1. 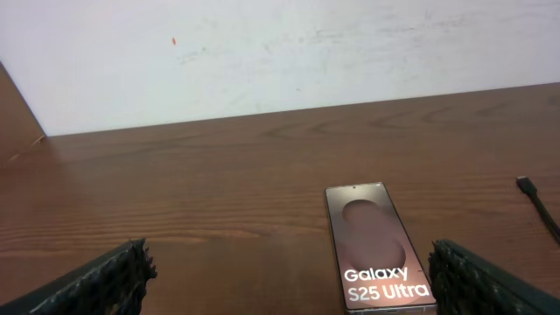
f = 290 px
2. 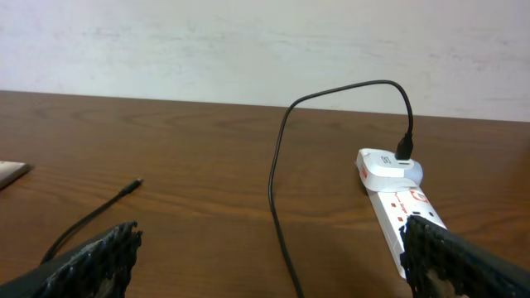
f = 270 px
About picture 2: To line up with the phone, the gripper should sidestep left.
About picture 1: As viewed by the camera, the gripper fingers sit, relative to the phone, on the left.
